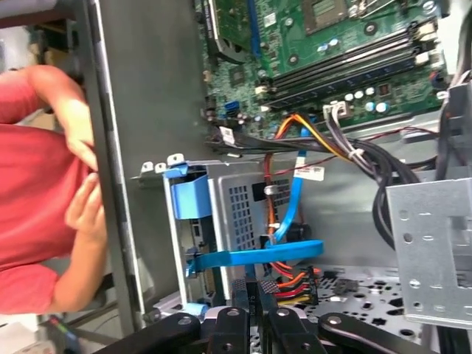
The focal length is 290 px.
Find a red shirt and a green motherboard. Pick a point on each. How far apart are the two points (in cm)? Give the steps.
Red shirt: at (41, 176), depth ≈ 67.6 cm
Green motherboard: at (307, 54), depth ≈ 29.4 cm
Gap in the image plane ≈ 53.6 cm
Depth gap = 67.6 - 29.4 = 38.2 cm
Straight-line distance = sqrt(gap in the image plane^2 + depth gap^2) = sqrt(53.6^2 + 38.2^2) = 65.8 cm
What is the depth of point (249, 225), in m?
0.243
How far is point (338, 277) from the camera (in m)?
0.292
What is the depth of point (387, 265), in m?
0.283
